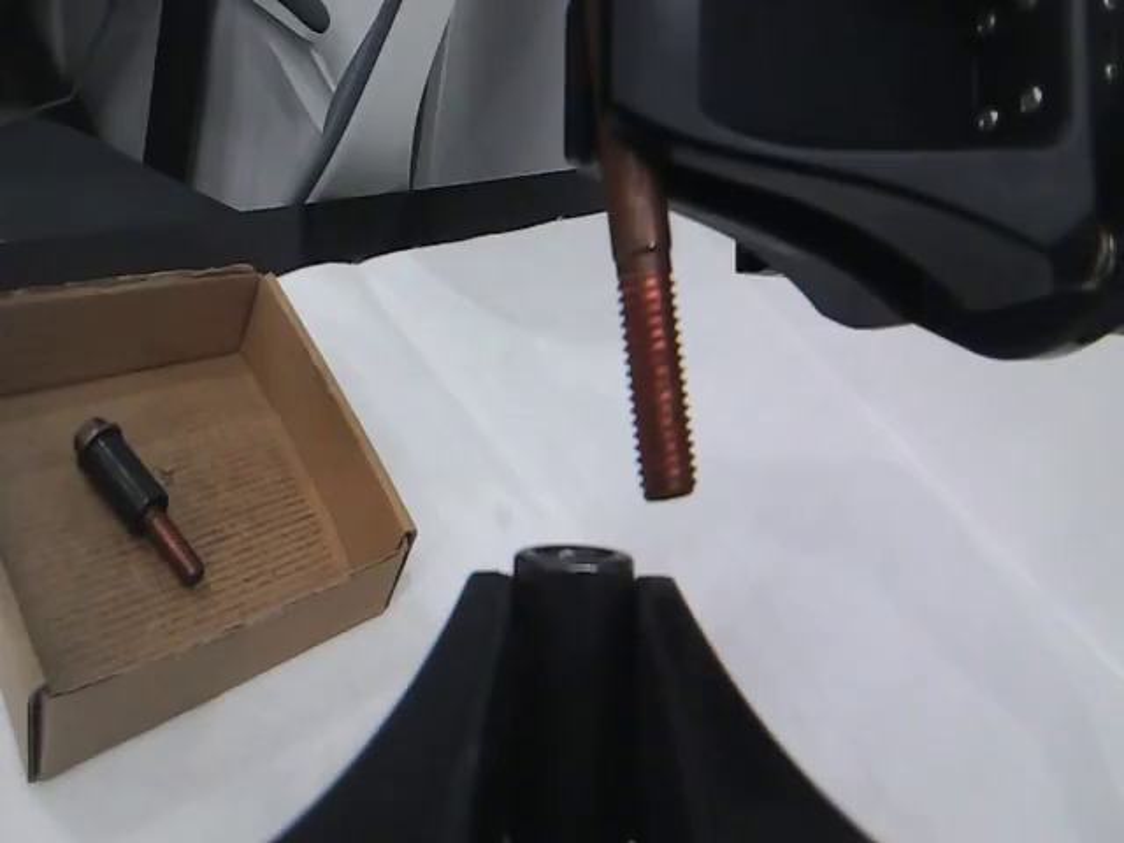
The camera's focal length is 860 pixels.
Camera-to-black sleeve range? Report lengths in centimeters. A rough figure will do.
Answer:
10 cm.
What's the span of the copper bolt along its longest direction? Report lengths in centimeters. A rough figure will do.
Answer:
5 cm.
